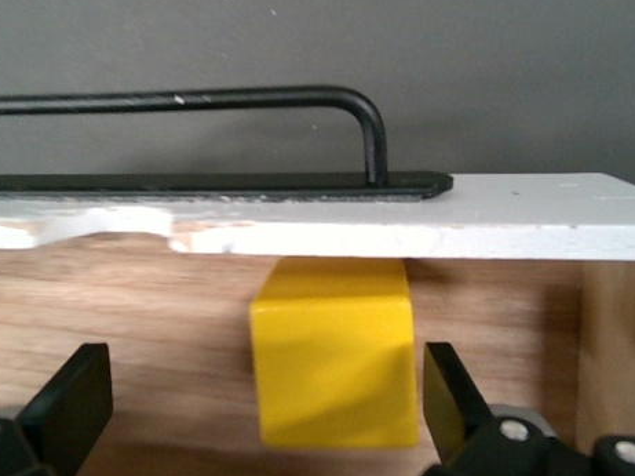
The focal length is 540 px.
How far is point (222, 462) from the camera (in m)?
0.22
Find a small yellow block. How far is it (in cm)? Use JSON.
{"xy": [332, 319], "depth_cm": 15.2}
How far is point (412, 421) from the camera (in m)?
0.15
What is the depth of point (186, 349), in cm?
21.5
